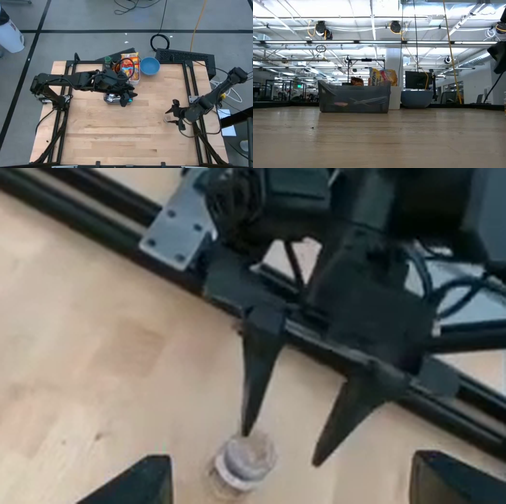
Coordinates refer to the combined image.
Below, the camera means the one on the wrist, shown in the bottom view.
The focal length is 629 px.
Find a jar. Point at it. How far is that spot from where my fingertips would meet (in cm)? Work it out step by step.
Where the fingertips would meet: at (287, 473), depth ≈ 11.0 cm
Jar: at (244, 464), depth ≈ 46.4 cm
Forward = object depth − fingertip depth = 46.4 − 11.0 = 35.4 cm
Right of the fingertips ≈ 0.1 cm
Down from the fingertips ≈ 5.5 cm
Straight-line distance = √(forward² + right² + down²) = √(35.4² + 0.1² + 5.5²) = 35.8 cm
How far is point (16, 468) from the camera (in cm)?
44.6
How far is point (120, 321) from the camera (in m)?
0.560
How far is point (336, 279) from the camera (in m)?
0.388
